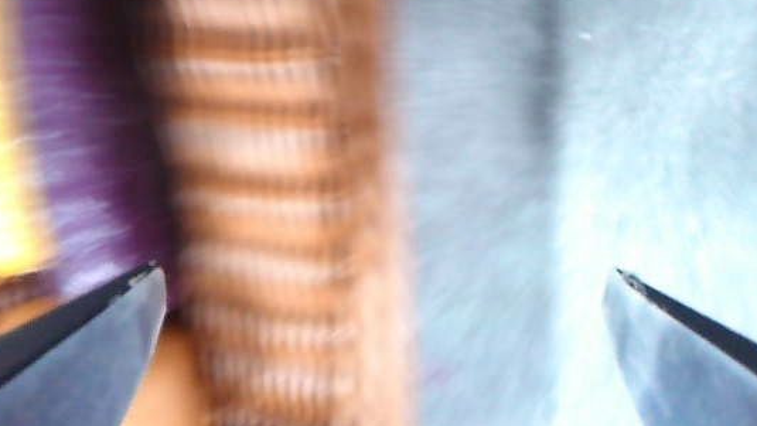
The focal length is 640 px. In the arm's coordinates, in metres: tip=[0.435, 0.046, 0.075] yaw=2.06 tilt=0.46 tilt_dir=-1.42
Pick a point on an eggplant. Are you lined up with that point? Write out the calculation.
Eggplant: pixel (68, 75)
Spot straight below the gripper: (472, 216)
Gap right in the image ≈ -0.085 m
Gap up in the image ≈ 0.038 m
Image right, in the arm's axes = (cos(yaw), sin(yaw)) = (cos(2.06), sin(2.06)) = (-0.470, 0.883)
Image up, in the arm's axes = (-sin(yaw), cos(yaw)) = (-0.883, -0.470)
Move = gap right × image right + gap up × image up = -0.085 × (-0.470, 0.883) + 0.038 × (-0.883, -0.470) = (0.006, -0.093) m
New position = tip + move = (0.435, 0.046) + (0.006, -0.093) = (0.441, -0.047) m
Length of the move = √(0.006² + (-0.093)²) = 0.093 m
Lined up (within 0.02 m)? 0.093 ≥ 0.02, so no
